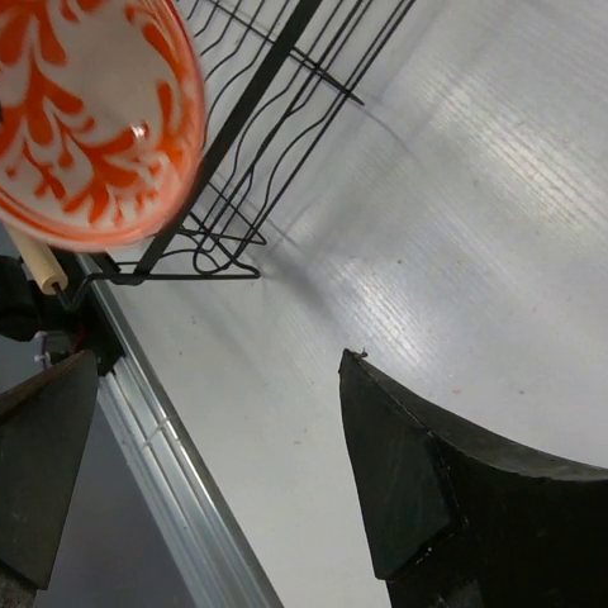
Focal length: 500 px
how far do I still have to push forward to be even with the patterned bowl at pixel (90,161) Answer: Around 101 mm forward.
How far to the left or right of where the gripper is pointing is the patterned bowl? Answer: Probably 57 mm left.
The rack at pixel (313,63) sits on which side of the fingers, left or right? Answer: Going by the photo, right.
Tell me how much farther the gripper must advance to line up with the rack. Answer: 347 mm in the pointing direction.
